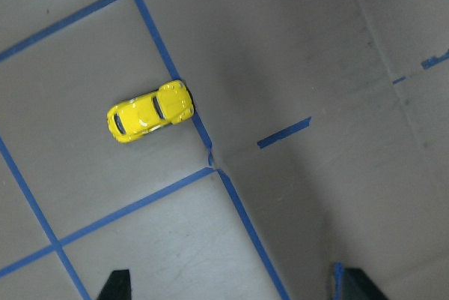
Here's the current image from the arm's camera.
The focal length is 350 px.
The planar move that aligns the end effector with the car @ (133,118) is 10.4 centimetres left and 6.6 centimetres up.
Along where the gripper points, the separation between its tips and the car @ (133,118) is 25.2 centimetres.
